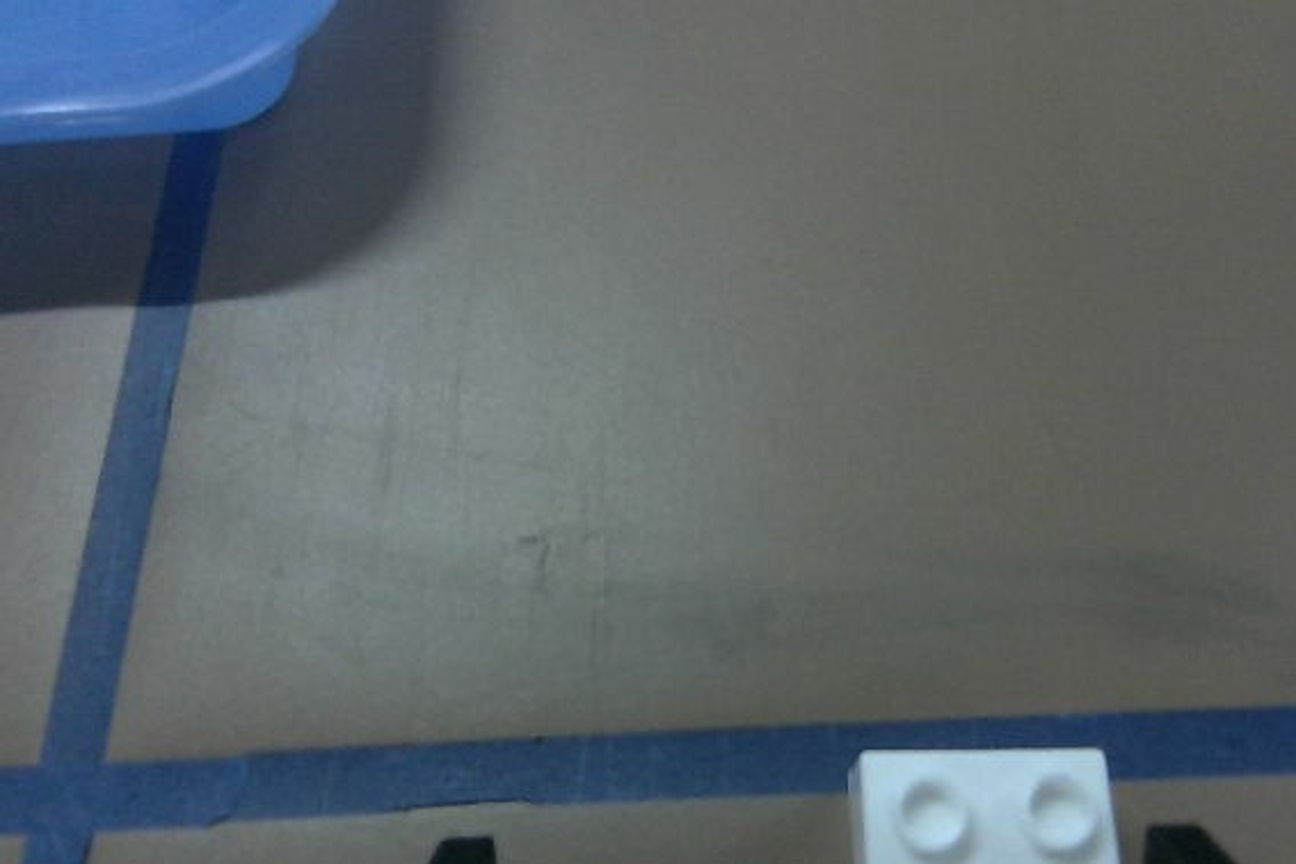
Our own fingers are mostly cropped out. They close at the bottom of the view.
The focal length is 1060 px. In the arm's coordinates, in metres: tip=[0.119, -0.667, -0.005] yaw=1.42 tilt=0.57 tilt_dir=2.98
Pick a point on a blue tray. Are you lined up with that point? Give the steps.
Blue tray: pixel (133, 28)
Where the gripper would land: (814, 858)
Offset right in the image: about -0.132 m
Offset up in the image: about 0.161 m
Image right, in the arm's axes = (cos(yaw), sin(yaw)) = (cos(1.42), sin(1.42)) = (0.150, 0.989)
Image up, in the arm's axes = (-sin(yaw), cos(yaw)) = (-0.989, 0.150)
Move = offset right * image right + offset up * image up = -0.132 * (0.150, 0.989) + 0.161 * (-0.989, 0.150) = (-0.179, -0.106) m
Goal = tip + move = (0.119, -0.667) + (-0.179, -0.106) = (-0.060, -0.773) m
Length of the move = sqrt((-0.179)^2 + (-0.106)^2) = 0.208 m
Lined up (within 0.02 m)? 0.208 >= 0.02, so no
